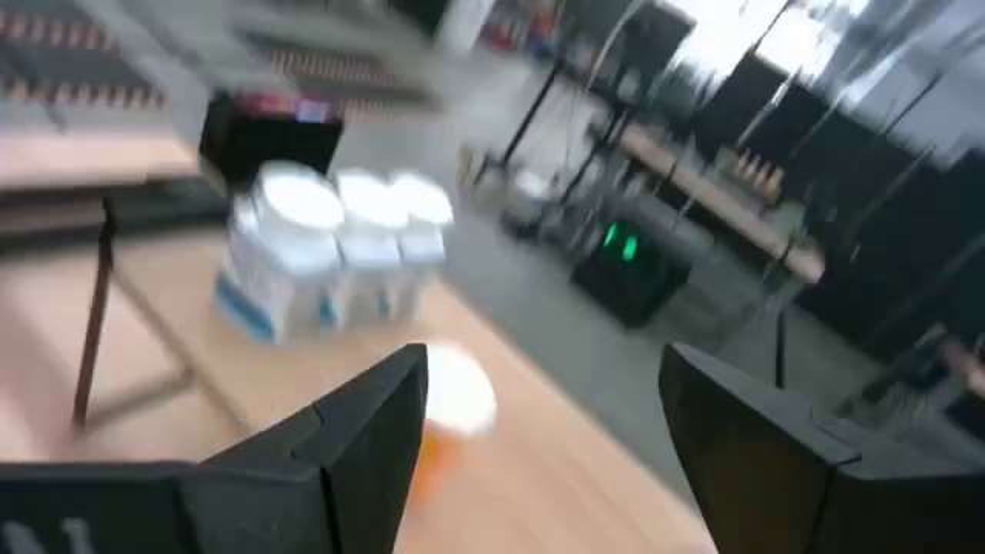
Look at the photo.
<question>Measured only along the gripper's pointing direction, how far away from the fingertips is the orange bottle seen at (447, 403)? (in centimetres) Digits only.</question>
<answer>9.0</answer>
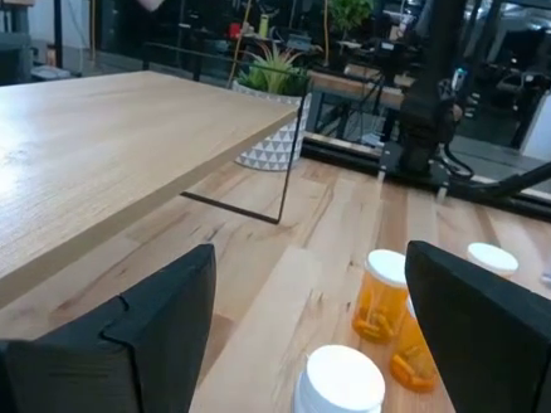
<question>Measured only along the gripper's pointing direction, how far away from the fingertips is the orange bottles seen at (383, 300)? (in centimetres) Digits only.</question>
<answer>17.9</answer>
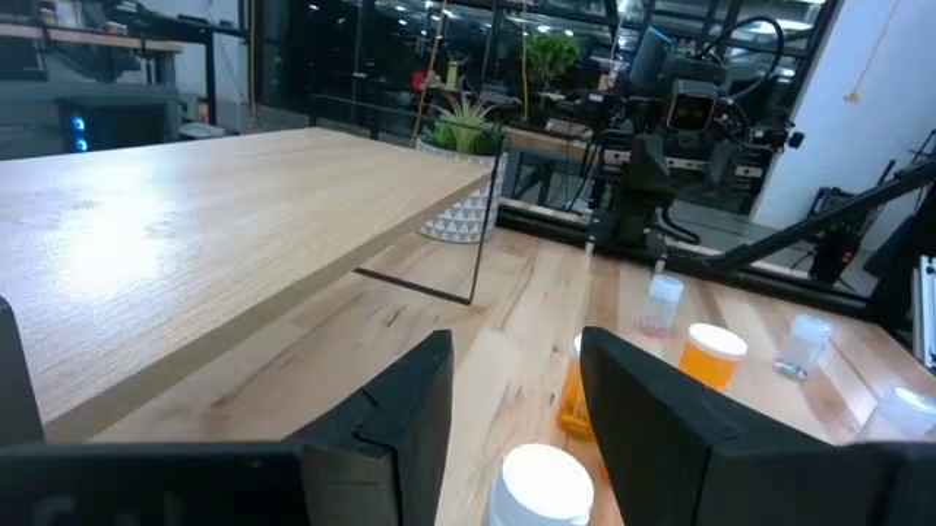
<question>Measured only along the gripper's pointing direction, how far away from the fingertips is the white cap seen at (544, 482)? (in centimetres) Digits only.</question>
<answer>5.4</answer>
